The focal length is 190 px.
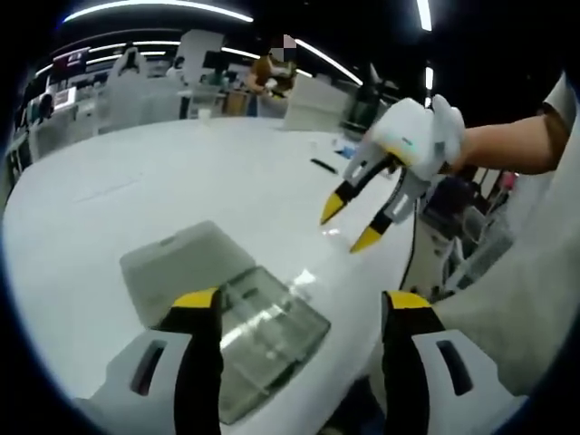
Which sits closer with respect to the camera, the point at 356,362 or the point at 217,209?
the point at 356,362

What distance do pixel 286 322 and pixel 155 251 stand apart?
205mm

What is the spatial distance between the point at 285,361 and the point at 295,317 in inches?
2.37

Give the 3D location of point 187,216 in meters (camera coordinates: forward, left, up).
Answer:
(0.316, 0.206, -0.010)

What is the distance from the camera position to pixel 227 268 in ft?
0.785

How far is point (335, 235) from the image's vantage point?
39.6 centimetres

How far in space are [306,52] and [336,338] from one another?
5.142 metres

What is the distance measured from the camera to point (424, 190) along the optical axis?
17.8 cm

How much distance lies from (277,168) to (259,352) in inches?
20.18

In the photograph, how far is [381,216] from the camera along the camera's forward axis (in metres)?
0.208

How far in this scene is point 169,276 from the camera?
199mm

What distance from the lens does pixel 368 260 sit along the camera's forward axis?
0.360 meters

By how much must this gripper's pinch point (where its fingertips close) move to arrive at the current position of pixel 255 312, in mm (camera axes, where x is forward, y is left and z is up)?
(95, 53, -79)

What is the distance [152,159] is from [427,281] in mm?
2121

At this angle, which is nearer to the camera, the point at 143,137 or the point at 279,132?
the point at 143,137

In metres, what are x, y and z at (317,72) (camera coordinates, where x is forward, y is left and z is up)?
(3.935, -0.492, 3.464)

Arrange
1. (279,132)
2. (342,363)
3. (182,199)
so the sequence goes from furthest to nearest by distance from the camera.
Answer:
(279,132)
(182,199)
(342,363)

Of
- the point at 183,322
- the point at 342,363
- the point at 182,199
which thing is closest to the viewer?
the point at 183,322

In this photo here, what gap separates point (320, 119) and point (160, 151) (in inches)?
44.81

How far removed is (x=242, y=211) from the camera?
376mm

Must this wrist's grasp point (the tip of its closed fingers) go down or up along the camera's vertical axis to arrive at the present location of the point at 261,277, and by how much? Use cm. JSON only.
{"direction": "down", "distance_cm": 3.3}

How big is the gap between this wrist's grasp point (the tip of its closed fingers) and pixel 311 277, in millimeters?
178

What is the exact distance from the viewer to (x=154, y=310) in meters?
0.148

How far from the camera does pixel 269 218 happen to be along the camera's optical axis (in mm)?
382

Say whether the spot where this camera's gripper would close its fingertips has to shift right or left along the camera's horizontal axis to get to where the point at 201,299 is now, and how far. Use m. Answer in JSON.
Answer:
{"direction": "left", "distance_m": 0.050}

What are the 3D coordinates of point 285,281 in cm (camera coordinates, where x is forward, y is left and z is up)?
(27.4, 1.8, -10.5)

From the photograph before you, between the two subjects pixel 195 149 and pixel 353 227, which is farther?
pixel 195 149
